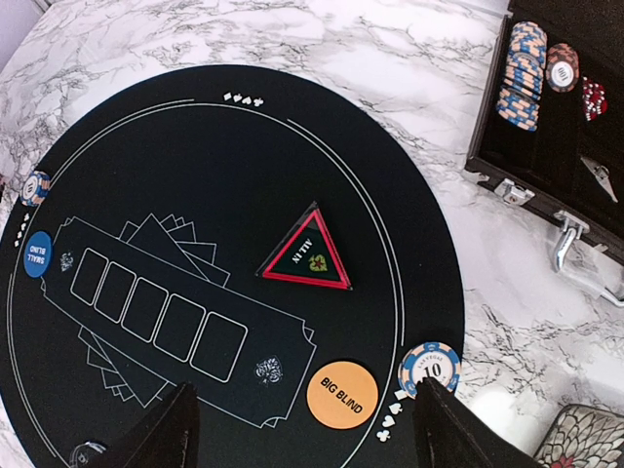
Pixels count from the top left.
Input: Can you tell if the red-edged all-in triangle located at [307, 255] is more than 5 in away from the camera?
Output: Yes.
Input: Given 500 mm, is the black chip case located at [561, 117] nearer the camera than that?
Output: Yes.
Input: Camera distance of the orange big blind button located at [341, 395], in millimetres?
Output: Approx. 211 mm.
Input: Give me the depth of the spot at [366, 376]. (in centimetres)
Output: Approx. 21.3 cm.
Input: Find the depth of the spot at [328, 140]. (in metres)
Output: Approx. 0.268 m.
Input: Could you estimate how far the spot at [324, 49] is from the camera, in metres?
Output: Approx. 0.301 m.
